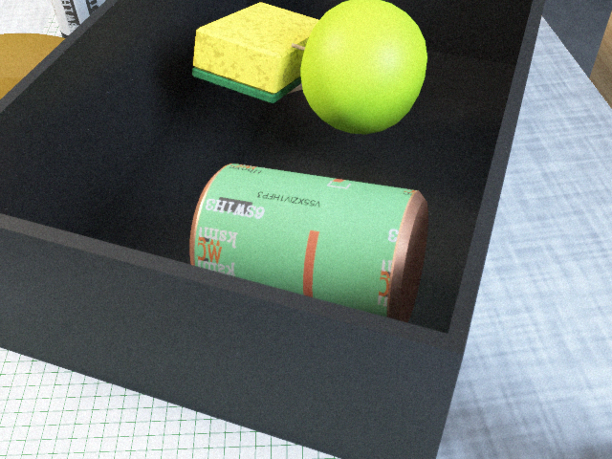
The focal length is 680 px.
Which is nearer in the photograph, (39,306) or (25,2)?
(39,306)

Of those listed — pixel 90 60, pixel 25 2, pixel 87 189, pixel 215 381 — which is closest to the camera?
pixel 215 381

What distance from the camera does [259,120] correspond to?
1.743ft

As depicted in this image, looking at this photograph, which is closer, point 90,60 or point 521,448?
point 521,448

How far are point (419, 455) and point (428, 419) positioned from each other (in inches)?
1.41

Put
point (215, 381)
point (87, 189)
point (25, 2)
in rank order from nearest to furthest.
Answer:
point (215, 381)
point (87, 189)
point (25, 2)

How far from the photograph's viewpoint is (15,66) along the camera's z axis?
22.88 inches

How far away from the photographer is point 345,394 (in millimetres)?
300

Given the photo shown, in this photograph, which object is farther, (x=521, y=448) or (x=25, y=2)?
(x=25, y=2)

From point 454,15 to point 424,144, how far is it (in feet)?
0.42

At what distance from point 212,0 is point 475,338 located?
342 millimetres

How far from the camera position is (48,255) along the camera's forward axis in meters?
0.30

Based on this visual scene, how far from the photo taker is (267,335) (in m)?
0.29

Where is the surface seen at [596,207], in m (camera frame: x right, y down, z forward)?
(0.197, -0.015, 0.465)

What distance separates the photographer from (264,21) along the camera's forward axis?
47.7 centimetres

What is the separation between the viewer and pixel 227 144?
1.683 ft

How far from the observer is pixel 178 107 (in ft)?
1.77

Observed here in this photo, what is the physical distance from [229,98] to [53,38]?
0.17 metres

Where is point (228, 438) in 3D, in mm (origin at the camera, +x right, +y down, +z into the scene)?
(-41, 109, 357)

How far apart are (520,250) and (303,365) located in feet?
0.68

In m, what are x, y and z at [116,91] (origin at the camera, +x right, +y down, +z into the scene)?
(-0.125, -0.091, 0.452)

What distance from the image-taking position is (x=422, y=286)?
41.8 cm

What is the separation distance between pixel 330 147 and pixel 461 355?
0.28 meters
